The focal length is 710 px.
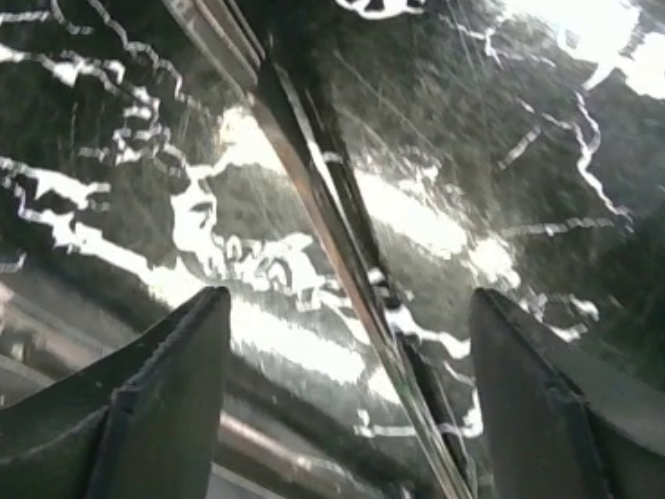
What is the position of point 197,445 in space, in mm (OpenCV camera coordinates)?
(-23, 33, 121)

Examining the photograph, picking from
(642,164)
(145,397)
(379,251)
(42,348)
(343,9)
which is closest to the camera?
(145,397)

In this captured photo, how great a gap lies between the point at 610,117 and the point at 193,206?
0.400 feet

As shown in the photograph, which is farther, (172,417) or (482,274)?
(482,274)

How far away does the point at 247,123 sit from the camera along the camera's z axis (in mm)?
196

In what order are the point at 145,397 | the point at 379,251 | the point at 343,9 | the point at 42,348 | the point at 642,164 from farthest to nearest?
the point at 42,348 > the point at 379,251 > the point at 642,164 > the point at 343,9 > the point at 145,397

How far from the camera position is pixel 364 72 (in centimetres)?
18.6

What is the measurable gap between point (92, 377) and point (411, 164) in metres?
0.125

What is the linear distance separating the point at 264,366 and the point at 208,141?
0.282 feet

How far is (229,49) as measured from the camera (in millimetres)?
185

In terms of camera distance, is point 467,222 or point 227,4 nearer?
point 227,4

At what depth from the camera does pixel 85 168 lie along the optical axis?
20.7 cm

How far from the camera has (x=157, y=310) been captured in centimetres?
23.5

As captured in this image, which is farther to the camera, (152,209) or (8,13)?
(152,209)

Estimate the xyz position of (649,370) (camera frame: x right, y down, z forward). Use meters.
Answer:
(0.109, 0.042, 0.241)

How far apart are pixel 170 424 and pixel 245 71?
111mm

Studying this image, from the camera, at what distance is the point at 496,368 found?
0.119m

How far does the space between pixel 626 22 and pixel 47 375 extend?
21.8cm

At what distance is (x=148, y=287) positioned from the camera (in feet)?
0.755

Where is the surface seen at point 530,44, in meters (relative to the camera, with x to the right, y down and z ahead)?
(0.052, -0.053, 0.179)

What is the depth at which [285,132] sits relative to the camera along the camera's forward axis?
19.7 centimetres

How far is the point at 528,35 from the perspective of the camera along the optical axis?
17.8 centimetres
